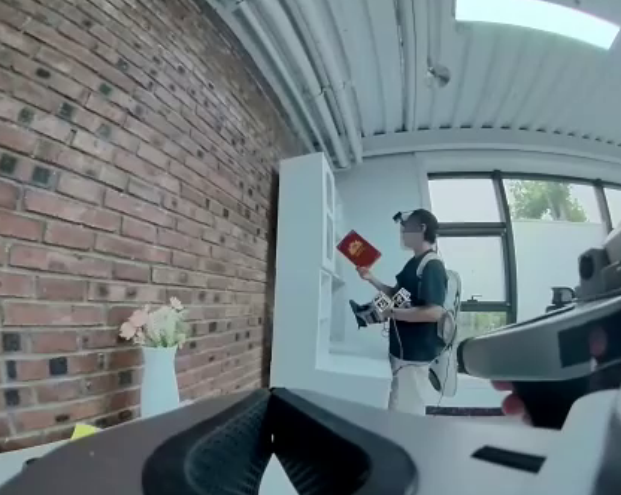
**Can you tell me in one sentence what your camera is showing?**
A person wearing a backpack and head-mounted gear stands by a white cabinet holding up a flat red item, with a brick wall and a vase of flowers to the left and gripper jaws in the foreground.

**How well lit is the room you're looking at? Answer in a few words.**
Brightly lit, with a cool tint

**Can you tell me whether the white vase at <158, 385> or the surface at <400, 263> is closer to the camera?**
It's the white vase at <158, 385>.

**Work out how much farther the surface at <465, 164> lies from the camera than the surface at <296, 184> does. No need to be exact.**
Depth difference is 114 cm.

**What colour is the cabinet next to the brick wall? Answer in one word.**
White

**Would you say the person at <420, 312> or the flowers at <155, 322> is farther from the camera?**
It would be the person.

